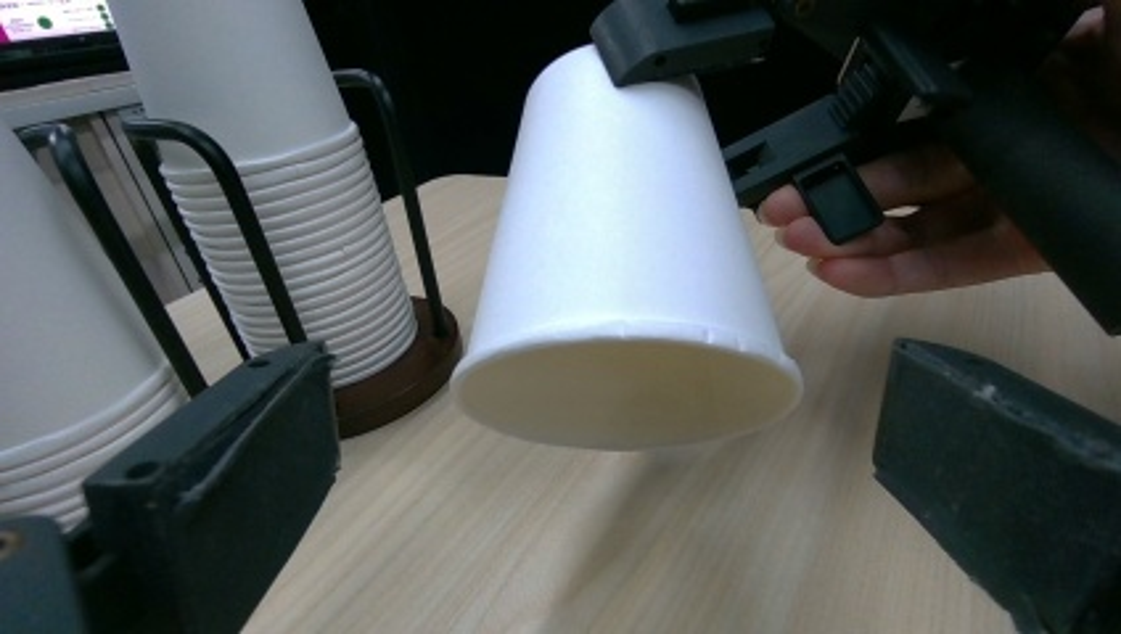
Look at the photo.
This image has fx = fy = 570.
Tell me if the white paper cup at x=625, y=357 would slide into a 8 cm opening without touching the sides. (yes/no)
Yes.

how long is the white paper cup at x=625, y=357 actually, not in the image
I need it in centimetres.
9.2 cm.

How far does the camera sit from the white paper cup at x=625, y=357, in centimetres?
10.7 cm.

